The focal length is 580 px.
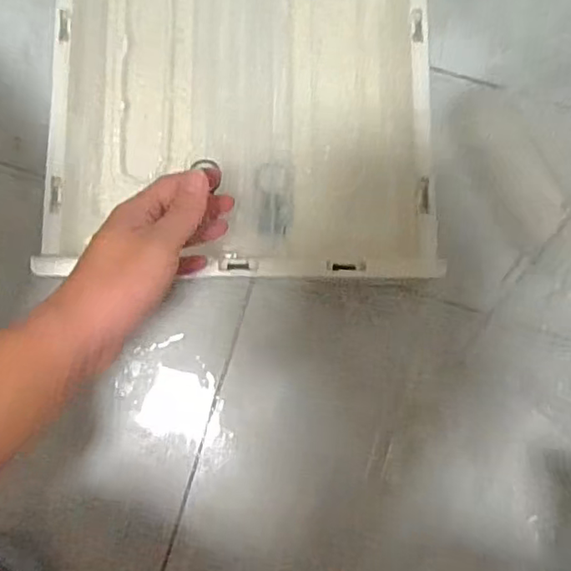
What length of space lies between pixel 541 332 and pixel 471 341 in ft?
0.20

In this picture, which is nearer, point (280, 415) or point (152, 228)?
point (152, 228)

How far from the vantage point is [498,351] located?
1.832ft

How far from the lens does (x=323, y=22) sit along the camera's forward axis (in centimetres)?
56.0

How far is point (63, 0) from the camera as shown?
1.689 ft

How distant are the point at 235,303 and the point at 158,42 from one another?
0.885 feet

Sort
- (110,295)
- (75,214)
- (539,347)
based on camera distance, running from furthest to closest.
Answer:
(539,347), (75,214), (110,295)

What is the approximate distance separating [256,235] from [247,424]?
17.7 cm

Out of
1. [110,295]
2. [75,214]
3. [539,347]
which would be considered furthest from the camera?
[539,347]

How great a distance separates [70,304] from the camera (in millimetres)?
309

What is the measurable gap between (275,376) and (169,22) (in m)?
0.36

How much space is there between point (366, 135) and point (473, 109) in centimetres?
11.3

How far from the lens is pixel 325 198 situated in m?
0.53

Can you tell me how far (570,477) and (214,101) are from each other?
472mm

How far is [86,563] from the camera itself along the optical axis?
0.52 metres

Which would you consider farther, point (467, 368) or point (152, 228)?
point (467, 368)

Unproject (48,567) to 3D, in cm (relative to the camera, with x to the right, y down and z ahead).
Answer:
(-20.2, 23.7, 50.4)

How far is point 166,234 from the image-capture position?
1.128ft

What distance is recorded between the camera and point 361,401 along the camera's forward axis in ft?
1.88

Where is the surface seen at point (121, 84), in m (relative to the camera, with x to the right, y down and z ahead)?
(-0.158, -0.194, 0.535)

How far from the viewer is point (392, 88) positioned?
21.20 inches

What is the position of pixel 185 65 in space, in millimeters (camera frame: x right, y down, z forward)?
(-98, -216, 546)

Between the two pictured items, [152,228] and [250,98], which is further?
[250,98]
